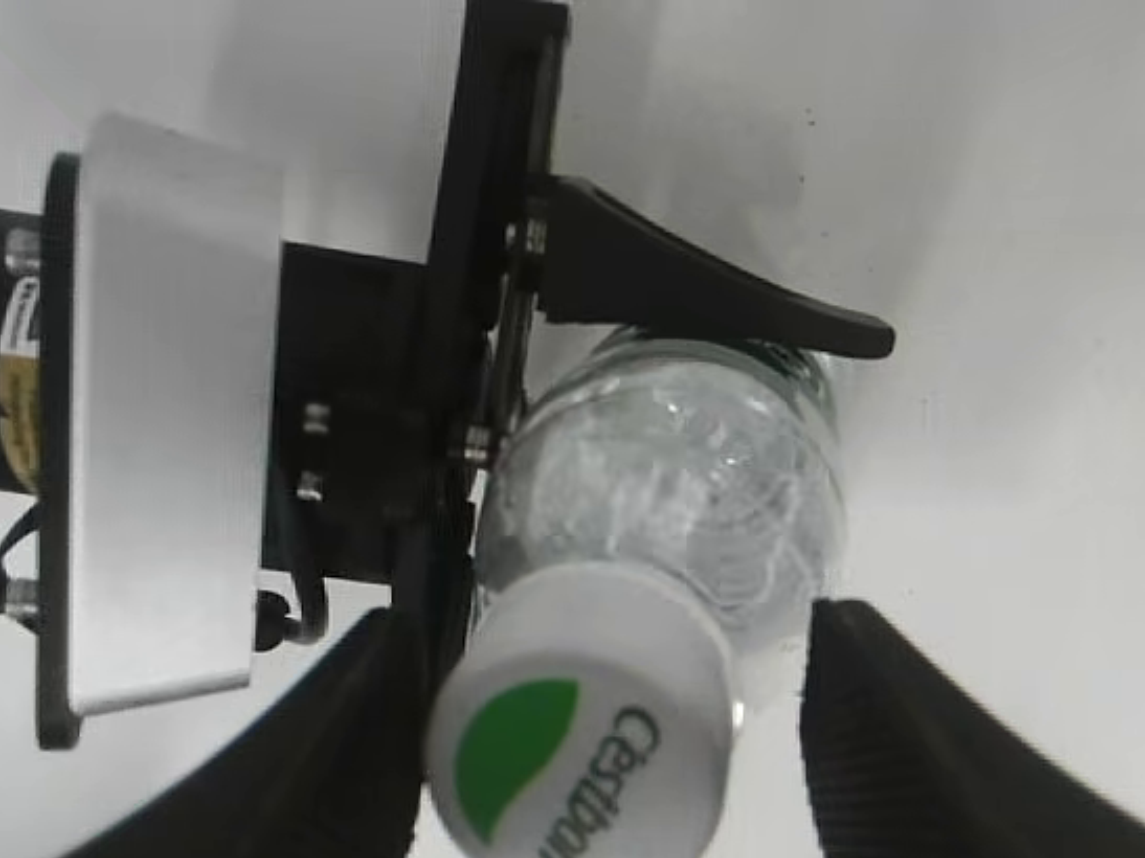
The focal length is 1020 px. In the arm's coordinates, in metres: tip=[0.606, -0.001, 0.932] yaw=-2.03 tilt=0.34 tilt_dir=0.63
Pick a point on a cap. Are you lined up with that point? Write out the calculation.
Cap: pixel (580, 764)
Spot straight below the gripper: (615, 681)
Error right in the image: about 0.006 m, after correcting for the viewing angle (in raw pixels, the point is left of the landing spot)
Error up in the image: about 0.008 m, after correcting for the viewing angle (in raw pixels, the point is below the landing spot)
Image right, in the arm's axes = (cos(yaw), sin(yaw)) = (cos(-2.03), sin(-2.03)) = (-0.443, -0.896)
Image up, in the arm's axes = (-sin(yaw), cos(yaw)) = (0.896, -0.443)
Move = error right * image right + error up * image up = 0.006 * (-0.443, -0.896) + 0.008 * (0.896, -0.443) = (0.005, -0.009) m
Goal = tip + move = (0.606, -0.001) + (0.005, -0.009) = (0.611, -0.010) m
Length of the move = sqrt(0.005^2 + (-0.009)^2) = 0.010 m
Lined up (within 0.02 m)? 0.010 < 0.02, so yes
